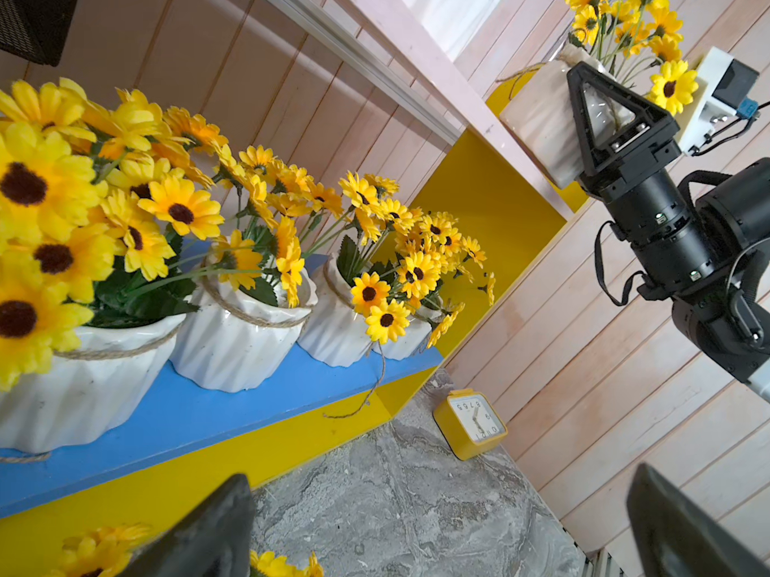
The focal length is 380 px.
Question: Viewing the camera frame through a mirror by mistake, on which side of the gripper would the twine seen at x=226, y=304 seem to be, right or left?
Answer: Right

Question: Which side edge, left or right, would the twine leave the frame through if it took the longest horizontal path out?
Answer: Right

